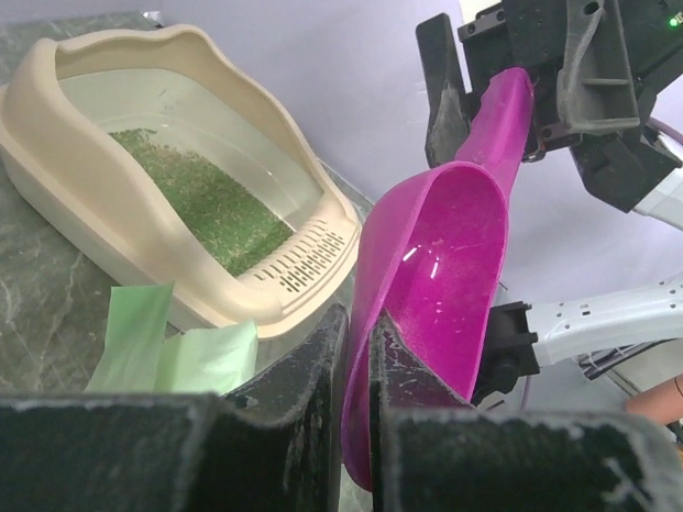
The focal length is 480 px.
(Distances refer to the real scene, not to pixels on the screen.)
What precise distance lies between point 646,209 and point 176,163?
54.0 centimetres

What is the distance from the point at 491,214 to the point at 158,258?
0.323 meters

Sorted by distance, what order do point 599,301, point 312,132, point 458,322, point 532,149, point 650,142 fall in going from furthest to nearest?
point 312,132, point 599,301, point 650,142, point 532,149, point 458,322

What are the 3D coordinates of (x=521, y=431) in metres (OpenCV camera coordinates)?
(0.013, 0.012, 0.032)

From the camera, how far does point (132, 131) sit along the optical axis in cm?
63.0

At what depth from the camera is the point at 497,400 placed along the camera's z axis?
65.0 cm

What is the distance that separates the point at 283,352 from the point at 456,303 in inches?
15.48

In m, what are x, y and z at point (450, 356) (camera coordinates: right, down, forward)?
(0.039, 0.036, 0.166)

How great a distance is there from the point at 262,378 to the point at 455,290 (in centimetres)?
10.7

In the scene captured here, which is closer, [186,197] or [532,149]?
[532,149]

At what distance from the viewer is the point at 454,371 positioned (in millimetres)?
162

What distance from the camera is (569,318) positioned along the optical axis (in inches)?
20.44

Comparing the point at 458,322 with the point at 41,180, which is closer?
the point at 458,322

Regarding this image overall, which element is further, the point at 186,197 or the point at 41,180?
the point at 186,197

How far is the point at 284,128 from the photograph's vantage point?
59.8 centimetres

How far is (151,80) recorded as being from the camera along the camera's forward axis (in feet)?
2.014

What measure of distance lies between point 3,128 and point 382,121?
1.717 ft

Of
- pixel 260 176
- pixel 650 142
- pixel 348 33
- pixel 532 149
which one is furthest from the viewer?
pixel 348 33

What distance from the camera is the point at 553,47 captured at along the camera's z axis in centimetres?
26.8

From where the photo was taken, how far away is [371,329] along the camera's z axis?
11.8cm

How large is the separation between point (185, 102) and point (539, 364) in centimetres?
55.8

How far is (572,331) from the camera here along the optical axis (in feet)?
1.666

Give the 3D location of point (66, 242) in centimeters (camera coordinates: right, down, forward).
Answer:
(-27.3, -1.4, 49.5)
